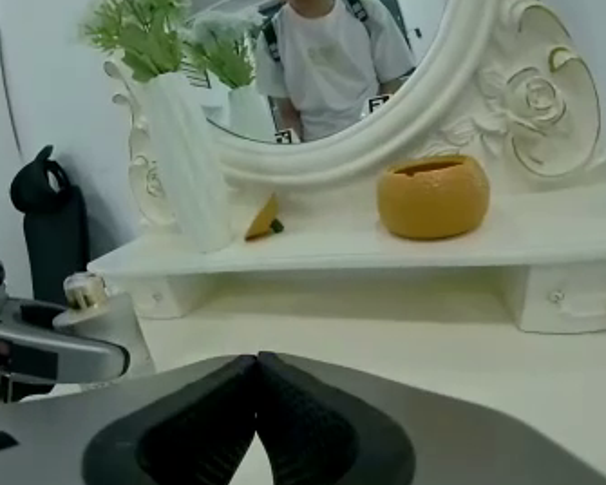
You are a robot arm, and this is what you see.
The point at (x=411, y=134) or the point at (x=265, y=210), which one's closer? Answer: The point at (x=411, y=134)
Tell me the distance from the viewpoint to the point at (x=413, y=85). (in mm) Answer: 246 millimetres
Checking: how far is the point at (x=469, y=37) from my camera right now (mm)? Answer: 208 millimetres
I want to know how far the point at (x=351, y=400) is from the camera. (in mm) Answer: 77 millimetres
